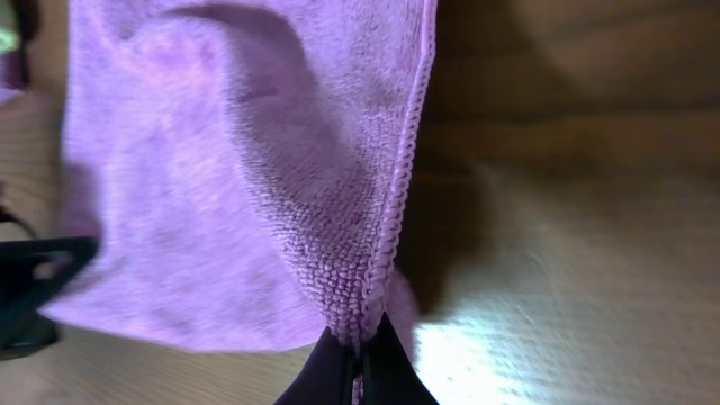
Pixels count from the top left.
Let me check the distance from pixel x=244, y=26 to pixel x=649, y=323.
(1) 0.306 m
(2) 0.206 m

2

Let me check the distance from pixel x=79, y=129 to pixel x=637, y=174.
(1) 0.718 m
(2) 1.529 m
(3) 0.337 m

3

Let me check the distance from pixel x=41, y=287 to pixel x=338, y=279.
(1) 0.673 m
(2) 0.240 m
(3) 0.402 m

2

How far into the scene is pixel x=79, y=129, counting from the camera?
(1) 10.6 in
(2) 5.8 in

1

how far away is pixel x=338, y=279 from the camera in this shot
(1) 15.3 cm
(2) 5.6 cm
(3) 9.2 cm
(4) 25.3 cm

3

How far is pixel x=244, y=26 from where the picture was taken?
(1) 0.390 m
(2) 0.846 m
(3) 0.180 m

3

